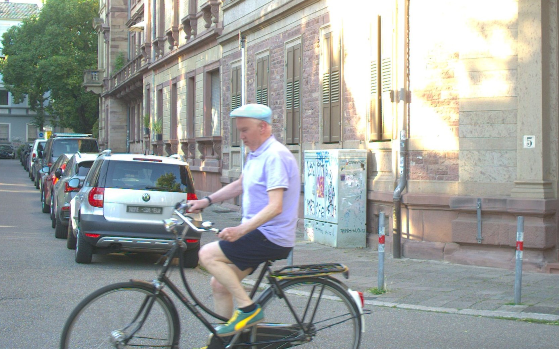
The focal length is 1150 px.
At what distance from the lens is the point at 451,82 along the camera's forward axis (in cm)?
1663

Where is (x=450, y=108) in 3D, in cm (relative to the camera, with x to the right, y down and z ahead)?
(249, -95, 1671)

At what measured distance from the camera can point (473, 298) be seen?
513 inches

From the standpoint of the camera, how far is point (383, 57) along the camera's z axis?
1841cm

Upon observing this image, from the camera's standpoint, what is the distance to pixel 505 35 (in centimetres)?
1589

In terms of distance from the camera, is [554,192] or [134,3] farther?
[134,3]

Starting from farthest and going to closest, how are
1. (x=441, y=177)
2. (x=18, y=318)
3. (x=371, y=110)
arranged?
(x=371, y=110) > (x=441, y=177) > (x=18, y=318)

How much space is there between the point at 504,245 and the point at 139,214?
16.9 feet

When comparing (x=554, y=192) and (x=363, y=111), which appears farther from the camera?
(x=363, y=111)

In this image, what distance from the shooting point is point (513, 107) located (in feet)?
52.0

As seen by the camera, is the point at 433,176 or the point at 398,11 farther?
the point at 398,11

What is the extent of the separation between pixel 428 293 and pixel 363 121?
6675 millimetres

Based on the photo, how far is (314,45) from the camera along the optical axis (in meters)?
23.0

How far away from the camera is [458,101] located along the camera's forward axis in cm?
1663

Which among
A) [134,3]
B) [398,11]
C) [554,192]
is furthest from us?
[134,3]

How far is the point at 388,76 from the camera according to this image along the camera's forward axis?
1842cm

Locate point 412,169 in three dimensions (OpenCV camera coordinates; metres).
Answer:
(1.99, -0.08, 17.18)

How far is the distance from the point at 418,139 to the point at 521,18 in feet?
8.30

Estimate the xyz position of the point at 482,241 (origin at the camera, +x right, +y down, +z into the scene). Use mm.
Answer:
(2844, 931, 16134)

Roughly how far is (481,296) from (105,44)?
67114mm

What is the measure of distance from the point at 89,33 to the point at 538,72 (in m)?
64.7

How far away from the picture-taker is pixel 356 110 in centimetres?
2018

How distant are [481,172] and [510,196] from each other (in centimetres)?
61
